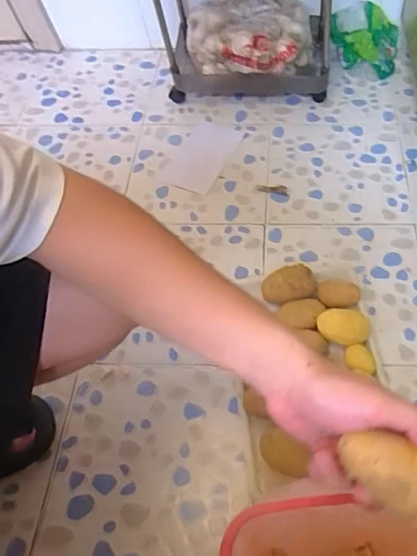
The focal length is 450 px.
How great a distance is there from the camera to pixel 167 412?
72.8 centimetres

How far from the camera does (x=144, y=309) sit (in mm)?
373

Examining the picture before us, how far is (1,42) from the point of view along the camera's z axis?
1284 mm

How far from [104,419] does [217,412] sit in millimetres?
178

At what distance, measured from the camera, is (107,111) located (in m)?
1.15

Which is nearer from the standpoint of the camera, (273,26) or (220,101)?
(273,26)

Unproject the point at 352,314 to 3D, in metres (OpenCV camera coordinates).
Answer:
(0.252, 0.062, 0.707)

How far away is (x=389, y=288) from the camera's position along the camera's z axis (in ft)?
2.53

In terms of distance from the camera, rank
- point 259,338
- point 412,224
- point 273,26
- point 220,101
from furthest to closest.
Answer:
point 220,101, point 273,26, point 412,224, point 259,338

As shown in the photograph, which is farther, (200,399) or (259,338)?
(200,399)

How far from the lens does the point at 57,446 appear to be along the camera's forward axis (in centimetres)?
73.5

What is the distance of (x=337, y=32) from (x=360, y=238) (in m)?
0.59

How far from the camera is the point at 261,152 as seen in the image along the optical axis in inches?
39.82

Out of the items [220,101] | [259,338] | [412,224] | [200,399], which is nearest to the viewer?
[259,338]

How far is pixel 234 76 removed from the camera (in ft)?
3.47

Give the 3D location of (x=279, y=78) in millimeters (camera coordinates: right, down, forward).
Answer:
(190, -472, 1062)

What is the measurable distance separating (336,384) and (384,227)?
635mm

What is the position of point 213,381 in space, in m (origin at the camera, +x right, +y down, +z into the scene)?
(0.023, 0.171, 0.730)

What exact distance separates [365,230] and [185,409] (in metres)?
0.48

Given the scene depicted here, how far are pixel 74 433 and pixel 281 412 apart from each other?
48.5 cm

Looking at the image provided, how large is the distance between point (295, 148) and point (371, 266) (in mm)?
356

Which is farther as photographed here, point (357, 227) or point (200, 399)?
point (357, 227)

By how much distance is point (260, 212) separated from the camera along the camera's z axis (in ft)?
3.00
